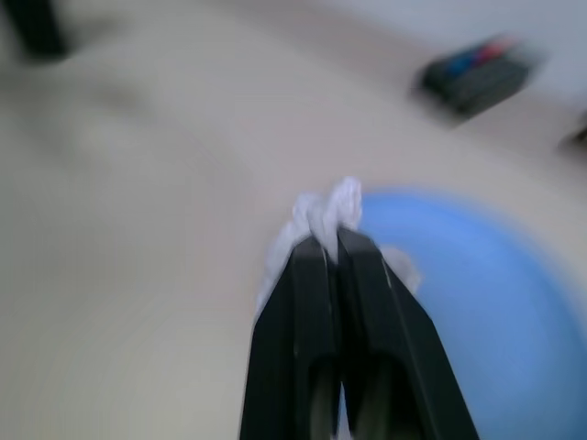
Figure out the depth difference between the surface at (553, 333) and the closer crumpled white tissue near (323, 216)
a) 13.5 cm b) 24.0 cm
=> a
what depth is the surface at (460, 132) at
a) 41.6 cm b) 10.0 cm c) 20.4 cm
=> a
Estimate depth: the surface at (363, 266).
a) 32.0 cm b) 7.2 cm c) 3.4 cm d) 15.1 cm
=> b
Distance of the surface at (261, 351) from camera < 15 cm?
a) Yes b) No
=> a
